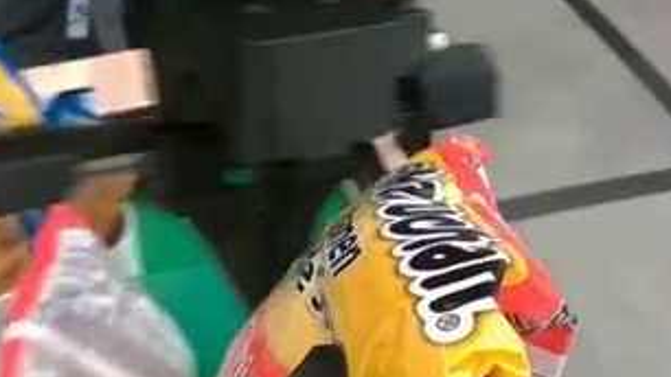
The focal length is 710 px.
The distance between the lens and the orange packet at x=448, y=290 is 0.09 metres.
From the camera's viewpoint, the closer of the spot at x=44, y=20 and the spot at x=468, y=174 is the spot at x=468, y=174.
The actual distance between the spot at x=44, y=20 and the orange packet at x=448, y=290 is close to 2.26 metres.
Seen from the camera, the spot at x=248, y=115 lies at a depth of 0.18 metres.
